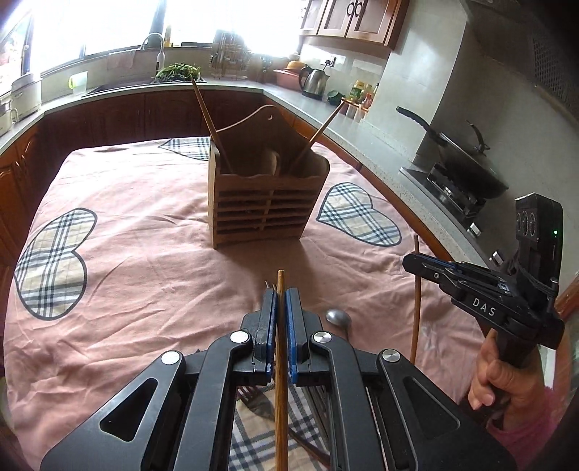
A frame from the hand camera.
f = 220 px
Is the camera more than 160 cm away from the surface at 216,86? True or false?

False

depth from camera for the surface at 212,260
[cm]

29.0

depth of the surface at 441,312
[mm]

307

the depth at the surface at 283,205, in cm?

29.7

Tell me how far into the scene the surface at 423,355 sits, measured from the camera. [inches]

9.5

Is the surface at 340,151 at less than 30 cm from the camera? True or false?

False

